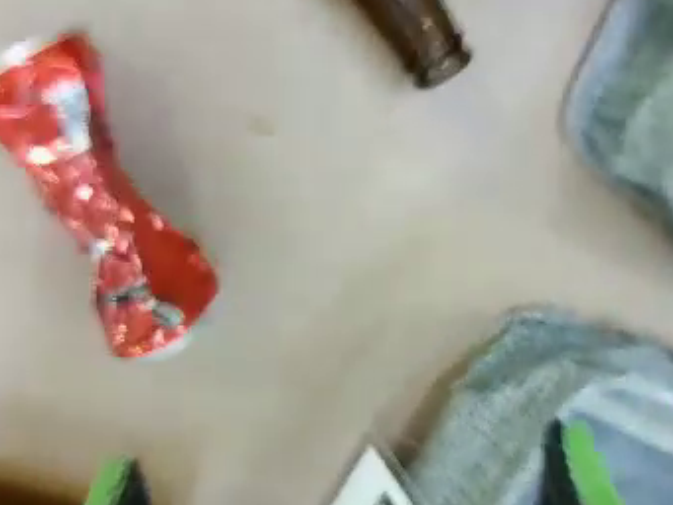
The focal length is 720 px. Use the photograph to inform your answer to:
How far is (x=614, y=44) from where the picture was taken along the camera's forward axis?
0.29 metres

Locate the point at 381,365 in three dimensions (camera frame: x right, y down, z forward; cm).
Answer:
(2.1, 5.2, 32.3)

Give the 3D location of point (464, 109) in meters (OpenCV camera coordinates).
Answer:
(0.054, -0.060, 0.295)

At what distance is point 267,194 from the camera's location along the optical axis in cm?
29.5

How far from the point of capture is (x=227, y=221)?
0.972 ft

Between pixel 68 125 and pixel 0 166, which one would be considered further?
pixel 0 166

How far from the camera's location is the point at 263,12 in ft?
0.90

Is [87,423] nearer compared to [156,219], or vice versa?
[156,219]

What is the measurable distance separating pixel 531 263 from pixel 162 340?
0.550ft

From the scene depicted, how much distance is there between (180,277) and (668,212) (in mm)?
205

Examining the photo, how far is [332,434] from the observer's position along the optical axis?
0.33m

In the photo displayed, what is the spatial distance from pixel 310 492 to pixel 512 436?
114 millimetres

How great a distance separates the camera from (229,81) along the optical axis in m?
0.28

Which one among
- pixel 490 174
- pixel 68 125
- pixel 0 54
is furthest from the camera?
pixel 490 174

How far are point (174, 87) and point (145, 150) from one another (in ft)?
0.09

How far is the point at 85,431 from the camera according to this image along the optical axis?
0.31 meters

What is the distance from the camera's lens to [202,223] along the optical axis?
0.968 feet

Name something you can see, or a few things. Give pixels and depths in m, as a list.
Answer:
- Bottle basket (508, 383): 0.289 m
